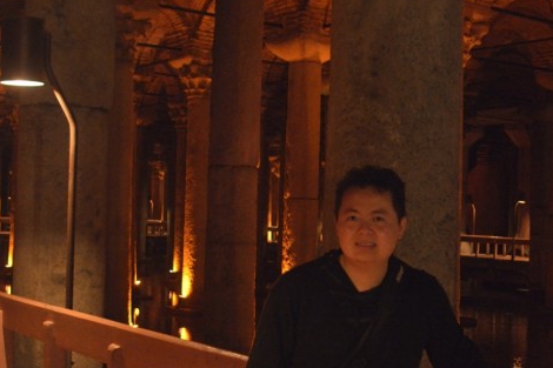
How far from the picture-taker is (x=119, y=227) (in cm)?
1610

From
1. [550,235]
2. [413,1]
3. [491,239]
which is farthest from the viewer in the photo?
[491,239]

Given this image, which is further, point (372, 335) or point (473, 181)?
point (473, 181)

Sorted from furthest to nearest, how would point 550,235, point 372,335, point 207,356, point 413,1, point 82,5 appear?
point 550,235 > point 82,5 > point 207,356 > point 413,1 > point 372,335

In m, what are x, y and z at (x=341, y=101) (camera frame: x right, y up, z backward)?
(0.22, 0.28, -3.28)

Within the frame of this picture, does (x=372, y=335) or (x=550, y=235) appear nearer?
(x=372, y=335)

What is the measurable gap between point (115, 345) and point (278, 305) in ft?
8.66

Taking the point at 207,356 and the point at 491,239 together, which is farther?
the point at 491,239

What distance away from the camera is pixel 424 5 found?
10.6ft

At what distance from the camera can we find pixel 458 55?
3372 mm

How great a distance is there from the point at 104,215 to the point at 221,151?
5.00 m

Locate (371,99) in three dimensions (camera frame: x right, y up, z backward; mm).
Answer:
(311, 278, -3197)

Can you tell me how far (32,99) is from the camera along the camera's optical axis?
6846mm

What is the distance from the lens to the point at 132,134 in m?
17.3

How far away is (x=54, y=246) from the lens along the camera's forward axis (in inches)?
273

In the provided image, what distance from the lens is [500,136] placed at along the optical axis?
115 feet

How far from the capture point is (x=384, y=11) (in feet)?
10.5

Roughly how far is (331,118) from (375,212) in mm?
916

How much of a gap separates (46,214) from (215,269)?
547 centimetres

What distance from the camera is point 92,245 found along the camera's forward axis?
6.87 metres

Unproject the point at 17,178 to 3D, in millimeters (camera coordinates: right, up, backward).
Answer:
(-1841, 38, -7164)

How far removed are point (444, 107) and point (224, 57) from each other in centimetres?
883

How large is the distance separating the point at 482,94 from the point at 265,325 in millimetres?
28722
